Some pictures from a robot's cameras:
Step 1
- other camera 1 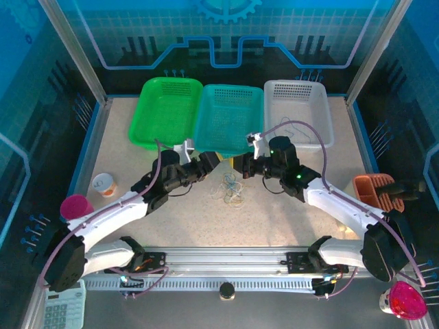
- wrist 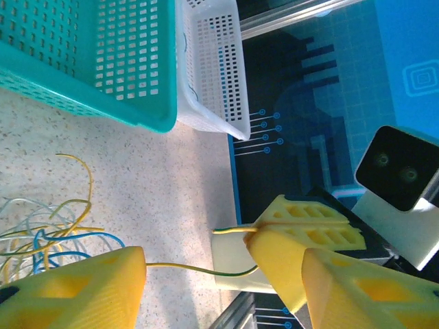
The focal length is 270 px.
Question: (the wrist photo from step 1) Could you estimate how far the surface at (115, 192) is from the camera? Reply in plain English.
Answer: I'd say 33.4 centimeters.

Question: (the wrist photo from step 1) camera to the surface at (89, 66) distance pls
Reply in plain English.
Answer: Its depth is about 30.8 centimeters.

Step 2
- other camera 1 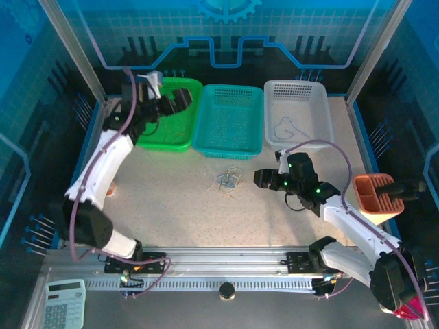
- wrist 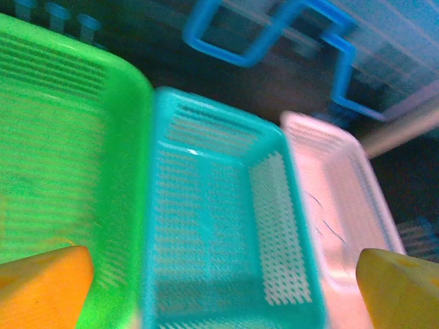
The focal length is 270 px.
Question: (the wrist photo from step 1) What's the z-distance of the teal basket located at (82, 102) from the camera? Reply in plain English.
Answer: About 17.9 centimeters.

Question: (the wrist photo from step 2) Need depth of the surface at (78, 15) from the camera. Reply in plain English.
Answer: 34.9 centimeters from the camera.

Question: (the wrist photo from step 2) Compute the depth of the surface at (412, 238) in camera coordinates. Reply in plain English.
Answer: Around 71.4 centimeters.

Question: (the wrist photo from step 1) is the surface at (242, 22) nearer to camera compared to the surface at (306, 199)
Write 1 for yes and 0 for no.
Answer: 0

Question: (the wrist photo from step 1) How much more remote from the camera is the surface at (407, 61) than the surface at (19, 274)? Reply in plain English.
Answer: My estimate is 40.2 centimeters.

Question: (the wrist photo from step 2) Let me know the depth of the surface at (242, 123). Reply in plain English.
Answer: Maybe 48.0 centimeters.

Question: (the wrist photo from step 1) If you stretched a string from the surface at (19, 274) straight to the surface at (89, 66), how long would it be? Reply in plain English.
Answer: It's about 22.5 centimeters.

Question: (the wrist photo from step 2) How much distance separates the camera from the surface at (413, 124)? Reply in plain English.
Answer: I'd estimate 71.5 centimeters.

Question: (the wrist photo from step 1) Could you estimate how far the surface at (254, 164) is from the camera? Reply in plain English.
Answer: The depth is 75.8 centimeters.

